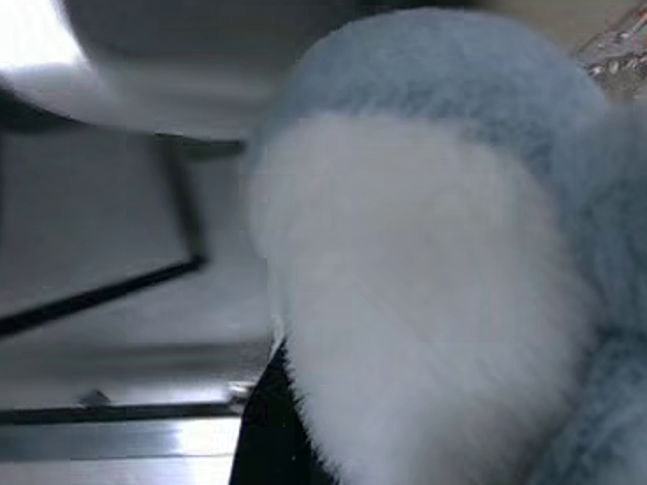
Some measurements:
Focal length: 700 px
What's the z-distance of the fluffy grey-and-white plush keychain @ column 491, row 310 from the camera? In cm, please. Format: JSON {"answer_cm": 5.8}
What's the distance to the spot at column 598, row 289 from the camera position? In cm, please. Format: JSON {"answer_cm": 5.8}
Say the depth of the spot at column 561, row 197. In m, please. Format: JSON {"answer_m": 0.061}
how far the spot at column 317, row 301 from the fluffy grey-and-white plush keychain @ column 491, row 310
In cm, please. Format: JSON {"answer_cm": 1.6}
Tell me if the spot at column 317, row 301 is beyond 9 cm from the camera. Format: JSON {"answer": false}
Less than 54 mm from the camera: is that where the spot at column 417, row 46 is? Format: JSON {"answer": false}
